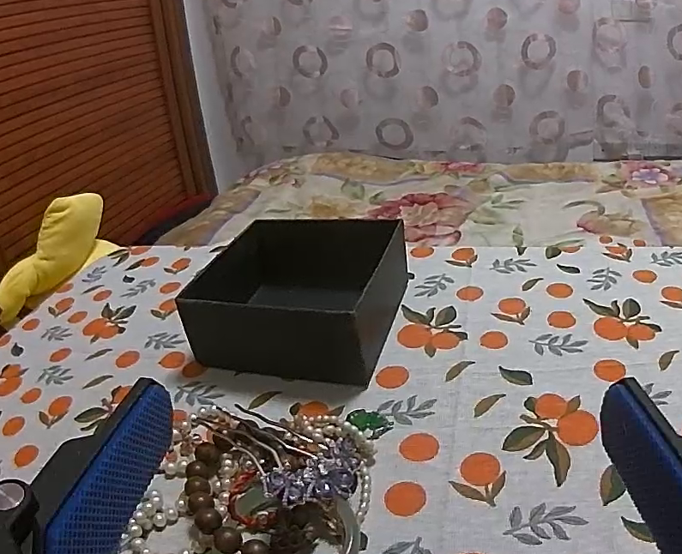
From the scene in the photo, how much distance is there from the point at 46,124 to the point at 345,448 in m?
1.007

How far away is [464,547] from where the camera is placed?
215mm

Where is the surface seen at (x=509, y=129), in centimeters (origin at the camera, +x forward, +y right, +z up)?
(206.3, 70.1, 61.4)

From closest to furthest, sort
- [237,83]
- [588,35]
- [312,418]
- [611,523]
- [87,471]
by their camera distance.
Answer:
[87,471], [611,523], [312,418], [588,35], [237,83]

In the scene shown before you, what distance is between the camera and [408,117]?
2.164m

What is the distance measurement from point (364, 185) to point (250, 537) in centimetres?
128.6

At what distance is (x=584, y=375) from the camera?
29.7 cm

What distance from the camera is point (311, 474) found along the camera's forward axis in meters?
0.239

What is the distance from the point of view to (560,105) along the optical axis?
6.393 ft

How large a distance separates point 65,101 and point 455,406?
3.504 ft

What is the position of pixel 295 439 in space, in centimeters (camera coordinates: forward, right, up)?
(27.9, -2.6, -8.9)

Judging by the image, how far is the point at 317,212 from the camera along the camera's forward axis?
1318 mm

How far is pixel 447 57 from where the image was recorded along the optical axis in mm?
1996

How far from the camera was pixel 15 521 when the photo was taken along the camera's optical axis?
6.2 cm

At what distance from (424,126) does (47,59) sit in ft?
5.225

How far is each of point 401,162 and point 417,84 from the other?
72.5 cm

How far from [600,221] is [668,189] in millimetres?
280

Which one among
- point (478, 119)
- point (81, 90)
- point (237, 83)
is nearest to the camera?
point (81, 90)

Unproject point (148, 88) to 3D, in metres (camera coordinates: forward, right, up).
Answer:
(1.268, -0.516, 0.485)

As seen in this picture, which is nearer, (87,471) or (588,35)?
(87,471)

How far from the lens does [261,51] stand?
2.196 m

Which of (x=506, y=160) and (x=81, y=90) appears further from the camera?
(x=506, y=160)

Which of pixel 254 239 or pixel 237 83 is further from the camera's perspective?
pixel 237 83
